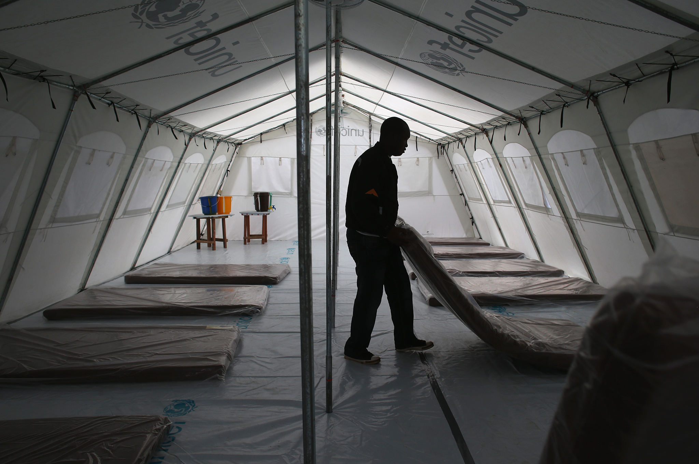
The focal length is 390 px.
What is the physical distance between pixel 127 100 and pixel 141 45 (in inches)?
46.6

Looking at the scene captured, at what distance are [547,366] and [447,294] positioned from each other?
2.41 feet

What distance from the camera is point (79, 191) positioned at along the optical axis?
146 inches

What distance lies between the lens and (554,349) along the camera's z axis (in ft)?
7.79

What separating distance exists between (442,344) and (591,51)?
7.25ft

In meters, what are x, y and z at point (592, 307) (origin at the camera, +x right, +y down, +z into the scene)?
(2.28, 0.71, 3.68)

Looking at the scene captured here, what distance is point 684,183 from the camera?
281 centimetres

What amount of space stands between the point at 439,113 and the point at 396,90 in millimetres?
704

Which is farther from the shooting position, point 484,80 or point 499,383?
point 484,80

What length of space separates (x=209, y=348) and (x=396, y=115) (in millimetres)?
5954

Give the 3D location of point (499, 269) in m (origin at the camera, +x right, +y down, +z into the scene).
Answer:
(1.94, 0.49, 5.05)

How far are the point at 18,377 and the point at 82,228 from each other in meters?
2.11

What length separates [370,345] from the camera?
2.86 metres

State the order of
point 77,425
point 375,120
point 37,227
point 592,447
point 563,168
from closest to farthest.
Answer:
point 592,447 → point 77,425 → point 37,227 → point 563,168 → point 375,120

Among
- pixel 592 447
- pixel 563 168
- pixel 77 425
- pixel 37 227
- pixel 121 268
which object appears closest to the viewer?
pixel 592 447

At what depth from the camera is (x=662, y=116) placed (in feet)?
8.88

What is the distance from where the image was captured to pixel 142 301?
3.62 metres

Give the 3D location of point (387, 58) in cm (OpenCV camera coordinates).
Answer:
(42, -193, 436)

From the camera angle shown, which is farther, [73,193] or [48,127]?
[73,193]

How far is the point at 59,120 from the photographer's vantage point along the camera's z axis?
3090 millimetres

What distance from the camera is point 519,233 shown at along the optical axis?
6.28m

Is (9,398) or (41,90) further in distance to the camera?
(41,90)

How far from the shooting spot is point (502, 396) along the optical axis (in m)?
2.12
